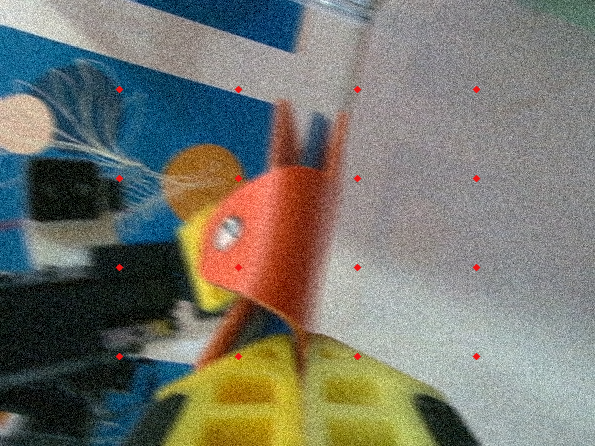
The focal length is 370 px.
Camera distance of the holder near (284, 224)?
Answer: 3.3 inches
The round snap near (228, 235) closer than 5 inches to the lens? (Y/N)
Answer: Y
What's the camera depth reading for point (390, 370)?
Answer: 2.9 inches
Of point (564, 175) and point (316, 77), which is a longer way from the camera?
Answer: Point (316, 77)
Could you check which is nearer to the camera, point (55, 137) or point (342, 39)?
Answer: Point (55, 137)
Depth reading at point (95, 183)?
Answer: 9.3 inches
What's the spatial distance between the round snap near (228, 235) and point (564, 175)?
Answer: 10.0 inches
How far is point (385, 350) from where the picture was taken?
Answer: 16.2 inches
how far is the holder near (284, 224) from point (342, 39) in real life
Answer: 30.6 inches
